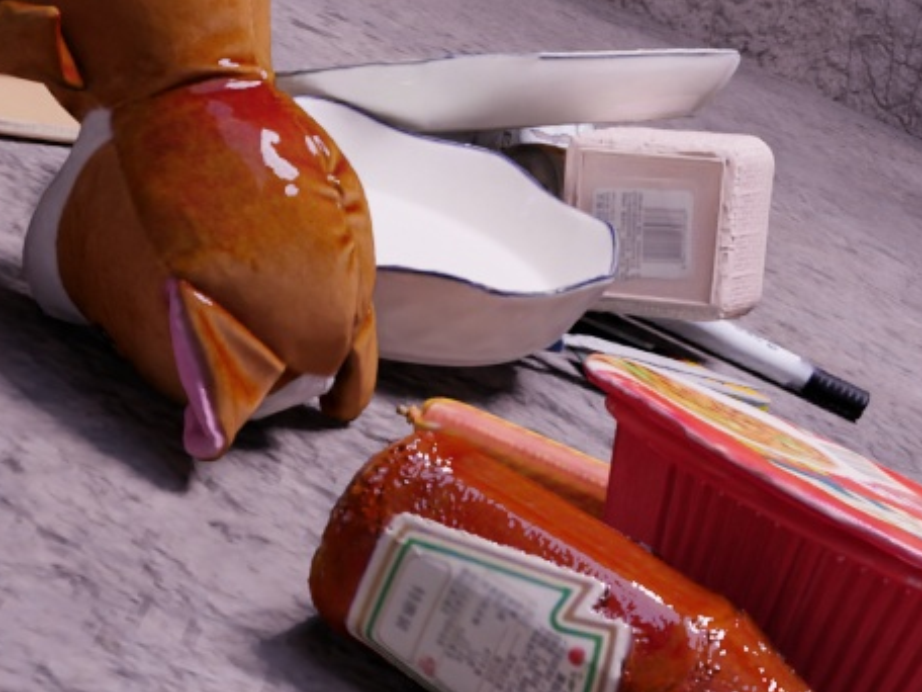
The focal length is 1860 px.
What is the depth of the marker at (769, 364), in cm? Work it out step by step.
Edges: (644, 318), (859, 419)
True size parallel to the image plane ≈ 11.8 cm
Apparent size = √((859 − 644)² + (419 − 318)²) = 238 px
Depth = focal length × true size / apparent size = 1860 × 11.8 / 238 = 92.2 cm
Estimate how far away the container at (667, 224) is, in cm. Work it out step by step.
Edges: (561, 192), (773, 192)
True size parallel to the image plane ≈ 9.8 cm
Apparent size = 773 − 561 = 212 px
Depth = focal length × true size / apparent size = 1860 × 9.8 / 212 = 86.0 cm
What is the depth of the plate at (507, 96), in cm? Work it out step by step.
Edges: (284, 90), (739, 63)
True size parallel to the image plane ≈ 22.7 cm
Apparent size = √((739 − 284)² + (90 − 63)²) = 456 px
Depth = focal length × true size / apparent size = 1860 × 22.7 / 456 = 92.6 cm
